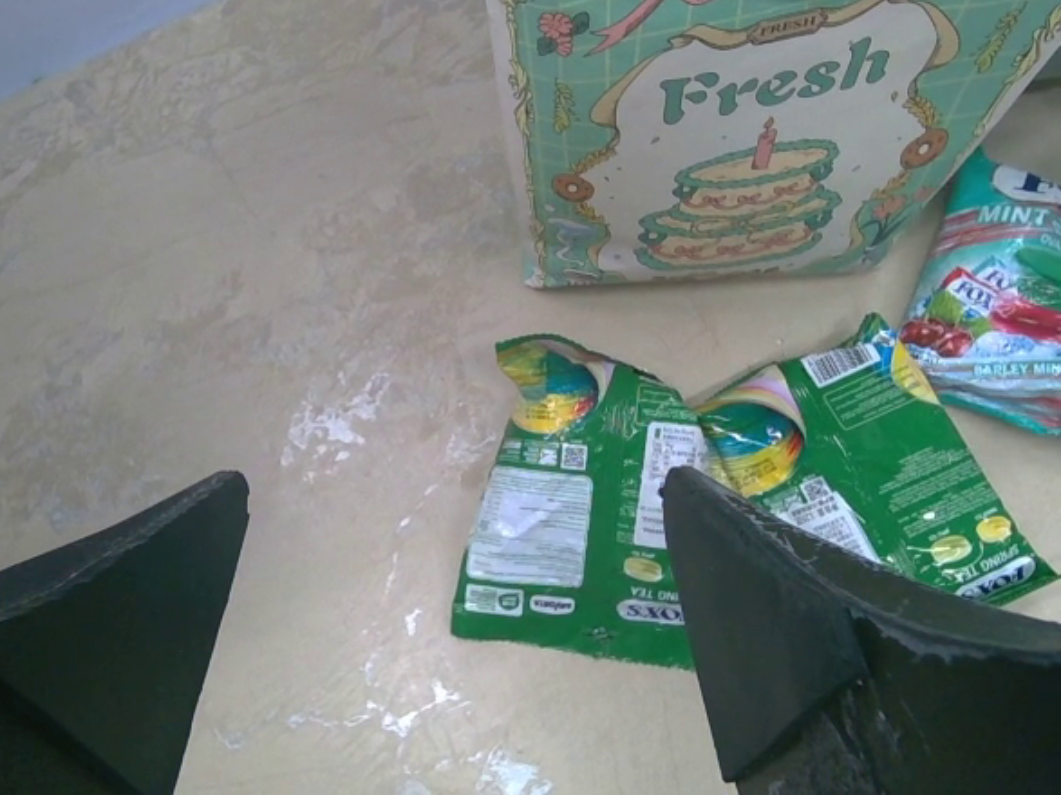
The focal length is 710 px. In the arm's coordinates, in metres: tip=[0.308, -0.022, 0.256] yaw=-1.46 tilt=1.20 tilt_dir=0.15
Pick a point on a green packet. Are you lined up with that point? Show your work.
Green packet: pixel (564, 570)
Where the gripper would land if lowered vertically: (519, 574)
Offset right in the image ≈ 0.022 m
Offset up in the image ≈ 0.002 m
Image right, in the arm's axes = (cos(yaw), sin(yaw)) = (cos(-1.46), sin(-1.46)) = (0.111, -0.994)
Image up, in the arm's axes = (-sin(yaw), cos(yaw)) = (0.994, 0.111)
Move = offset right × image right + offset up × image up = 0.022 × (0.111, -0.994) + 0.002 × (0.994, 0.111) = (0.004, -0.022) m
Target = tip + move = (0.308, -0.022) + (0.004, -0.022) = (0.312, -0.044) m
Distance to move = √(0.004² + (-0.022)²) = 0.022 m
Lined up (within 0.02 m)? 0.022 ≥ 0.02, so no
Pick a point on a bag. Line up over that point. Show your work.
Bag: pixel (732, 100)
Where the gripper would land if lowered vertically: (519, 574)
Offset right in the image ≈ 0.093 m
Offset up in the image ≈ 0.156 m
Image right, in the arm's axes = (cos(yaw), sin(yaw)) = (cos(-1.46), sin(-1.46)) = (0.111, -0.994)
Image up, in the arm's axes = (-sin(yaw), cos(yaw)) = (0.994, 0.111)
Move = offset right × image right + offset up × image up = 0.093 × (0.111, -0.994) + 0.156 × (0.994, 0.111) = (0.165, -0.075) m
Target = tip + move = (0.308, -0.022) + (0.165, -0.075) = (0.473, -0.097) m
Distance to move = √(0.165² + (-0.075)²) = 0.181 m
Lined up before the move (within 0.02 m)? 0.181 ≥ 0.02, so no
